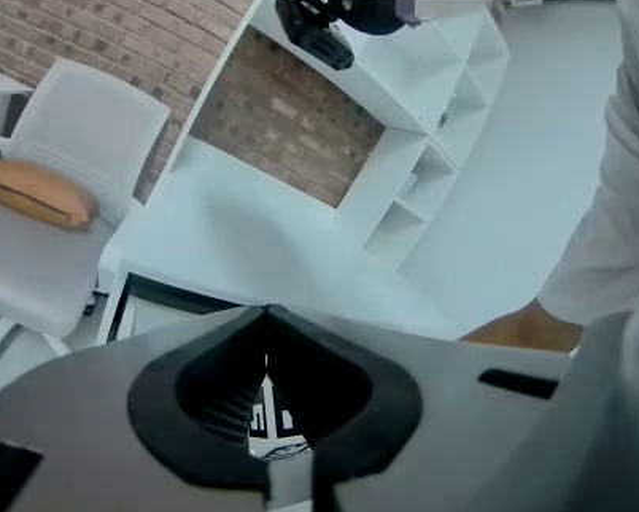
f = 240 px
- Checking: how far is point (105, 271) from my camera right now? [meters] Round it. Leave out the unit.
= 0.40
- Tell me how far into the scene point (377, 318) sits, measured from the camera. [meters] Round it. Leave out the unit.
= 0.54
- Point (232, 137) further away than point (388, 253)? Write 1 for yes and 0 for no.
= 0
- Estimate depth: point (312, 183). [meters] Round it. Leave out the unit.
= 1.01
